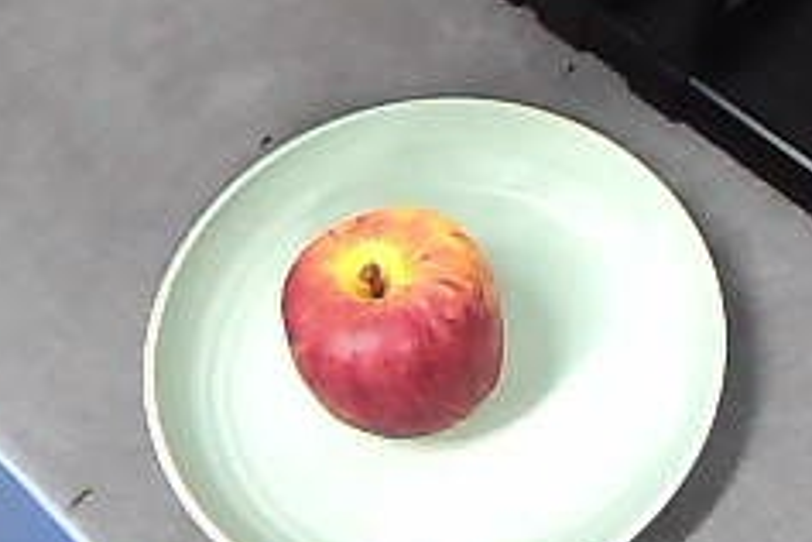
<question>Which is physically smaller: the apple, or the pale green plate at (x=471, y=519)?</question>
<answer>apple</answer>
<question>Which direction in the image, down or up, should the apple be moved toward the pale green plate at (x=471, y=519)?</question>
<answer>down</answer>
